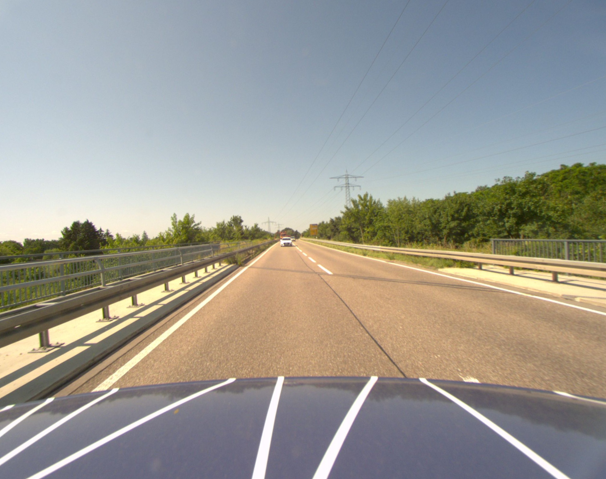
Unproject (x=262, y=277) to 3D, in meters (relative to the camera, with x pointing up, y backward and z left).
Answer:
(-1.57, -11.18, 1.72)

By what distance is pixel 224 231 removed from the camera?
44.5 meters

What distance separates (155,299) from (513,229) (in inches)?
756

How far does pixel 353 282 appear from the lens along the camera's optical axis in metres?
10.3

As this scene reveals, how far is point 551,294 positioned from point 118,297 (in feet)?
32.3

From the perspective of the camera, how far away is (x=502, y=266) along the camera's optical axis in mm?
8907

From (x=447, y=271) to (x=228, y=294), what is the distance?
28.1ft

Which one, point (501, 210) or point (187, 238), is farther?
point (187, 238)

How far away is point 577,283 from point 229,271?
450 inches

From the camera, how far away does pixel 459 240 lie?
2883 cm

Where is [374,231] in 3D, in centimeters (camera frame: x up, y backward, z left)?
(113, -4102, -1006)

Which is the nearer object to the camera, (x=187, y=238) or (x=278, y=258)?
(x=278, y=258)

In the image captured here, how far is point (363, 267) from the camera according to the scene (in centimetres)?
1544

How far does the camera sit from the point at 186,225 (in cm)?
2714

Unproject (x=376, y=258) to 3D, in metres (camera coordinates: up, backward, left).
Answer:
(-1.27, -19.10, -4.81)

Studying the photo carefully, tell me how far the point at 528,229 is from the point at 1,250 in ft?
332

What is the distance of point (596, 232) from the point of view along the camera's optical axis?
2209 centimetres

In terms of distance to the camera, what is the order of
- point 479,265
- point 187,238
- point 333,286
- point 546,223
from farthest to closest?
point 187,238, point 546,223, point 479,265, point 333,286

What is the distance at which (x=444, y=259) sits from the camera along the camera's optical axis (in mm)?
12002

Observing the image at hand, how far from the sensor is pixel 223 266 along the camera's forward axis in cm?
1496

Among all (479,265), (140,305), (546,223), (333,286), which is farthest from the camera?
(546,223)

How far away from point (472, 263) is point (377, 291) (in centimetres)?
415

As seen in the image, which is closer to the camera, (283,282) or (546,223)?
(283,282)
